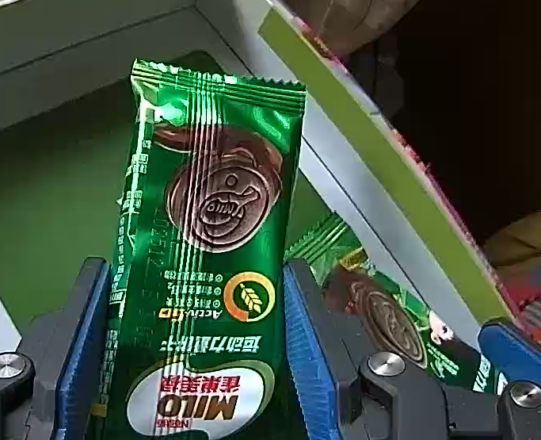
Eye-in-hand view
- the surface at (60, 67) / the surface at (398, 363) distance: 153 millimetres.
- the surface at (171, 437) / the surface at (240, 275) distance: 41 millimetres.
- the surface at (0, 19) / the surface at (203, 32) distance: 91 millimetres.
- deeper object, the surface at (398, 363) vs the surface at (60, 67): The surface at (60, 67).
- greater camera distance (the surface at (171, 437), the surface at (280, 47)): The surface at (280, 47).
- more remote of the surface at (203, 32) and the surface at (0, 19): The surface at (203, 32).
